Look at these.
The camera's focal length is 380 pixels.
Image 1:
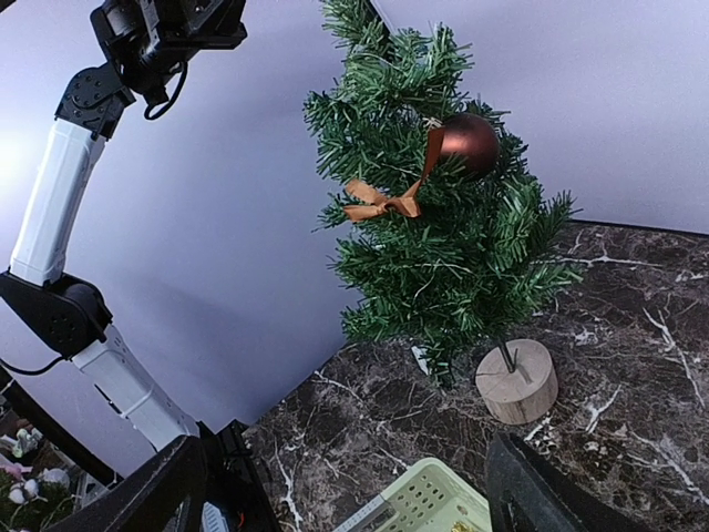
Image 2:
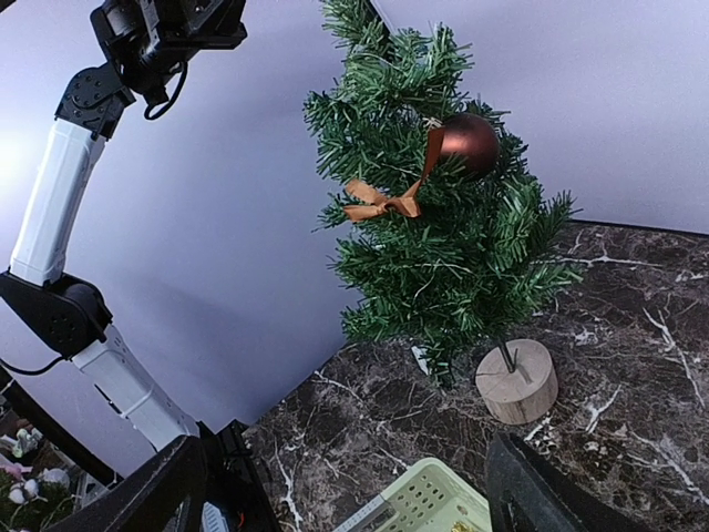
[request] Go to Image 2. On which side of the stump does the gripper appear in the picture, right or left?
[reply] left
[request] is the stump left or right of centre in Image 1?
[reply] right
